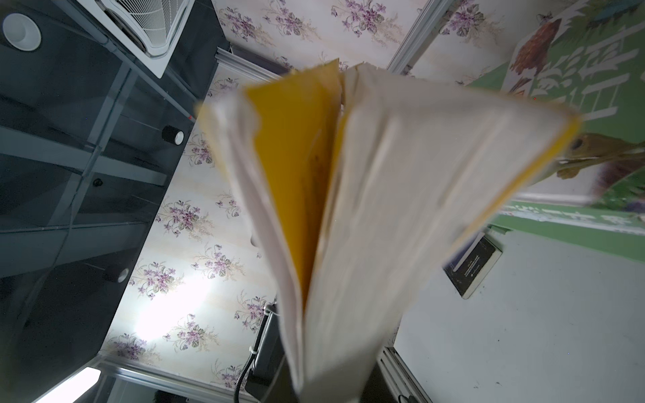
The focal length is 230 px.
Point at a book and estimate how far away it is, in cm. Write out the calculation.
Position in the image: (467, 269)
Edges: (453, 284), (493, 244)
Span in pixels = √((493 - 453)² + (284 - 244)²) = 57 px
Real span ≈ 15.0 cm
Distance = focal length · real span / span in pixels = 230 · 15.0 / 57 = 60.5 cm
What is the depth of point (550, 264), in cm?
43.0
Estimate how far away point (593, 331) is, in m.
0.345
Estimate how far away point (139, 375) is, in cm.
72.1
